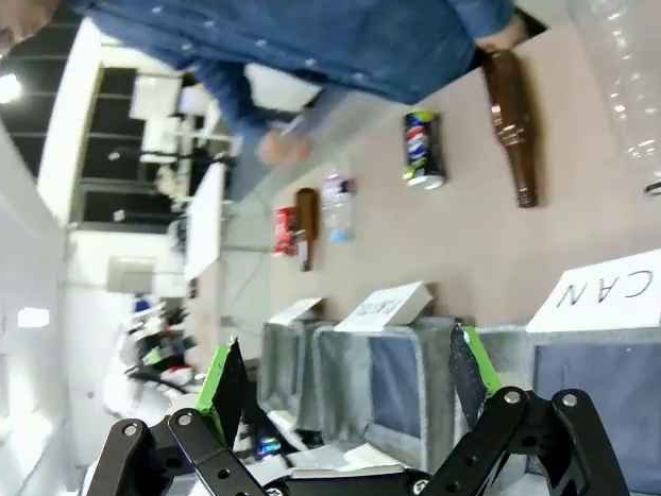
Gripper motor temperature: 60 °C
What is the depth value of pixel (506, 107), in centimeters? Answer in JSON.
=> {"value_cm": 39.2}
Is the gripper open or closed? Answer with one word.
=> Open
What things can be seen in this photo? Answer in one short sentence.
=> There are brown bottles, clear plastic bottles, cans, grey bins with white labels, a gripper and a person in a blue shirt.
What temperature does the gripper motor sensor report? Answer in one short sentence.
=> The gripper motor temperature is 60 °C.
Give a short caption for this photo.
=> Sorting bottles and cans into labelled bins
